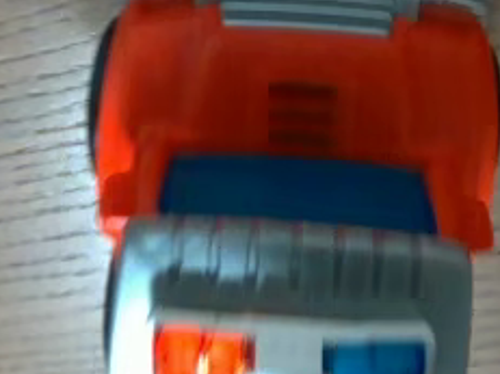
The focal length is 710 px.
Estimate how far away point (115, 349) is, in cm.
7.4
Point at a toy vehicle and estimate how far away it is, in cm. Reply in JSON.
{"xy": [295, 85], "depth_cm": 9.2}
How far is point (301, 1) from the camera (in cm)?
9.6
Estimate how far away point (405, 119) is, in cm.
9.1
